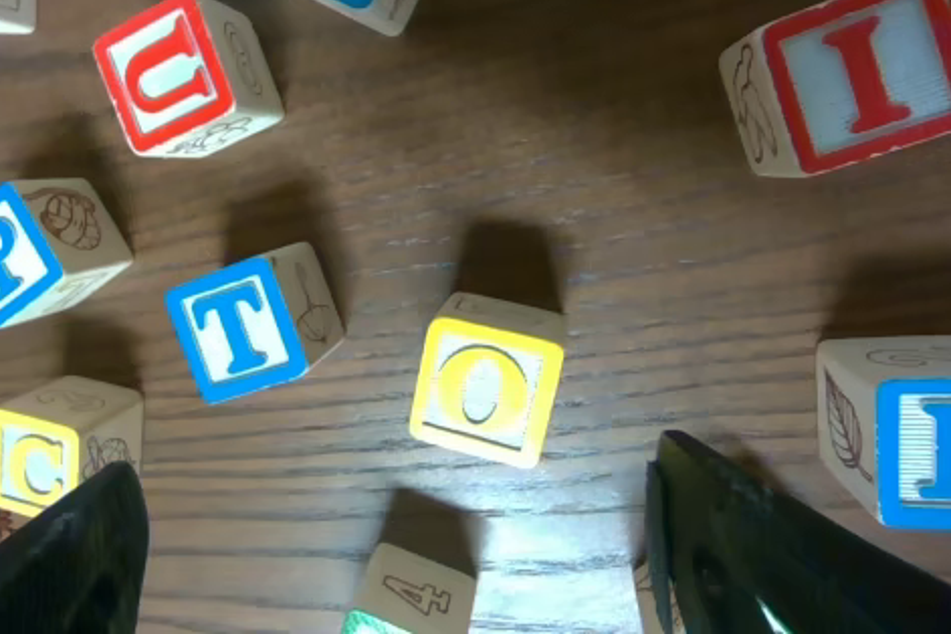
Would a person facing the camera need to reach to their right to get the wooden cube seen at column 844, row 77?
1) yes
2) no
2)
If you trim the photo inward from its left edge, which gets cut off first, the wooden cube seen at column 844, row 77 or the yellow block seen at column 477, row 352?
1) the yellow block
2) the wooden cube
1)
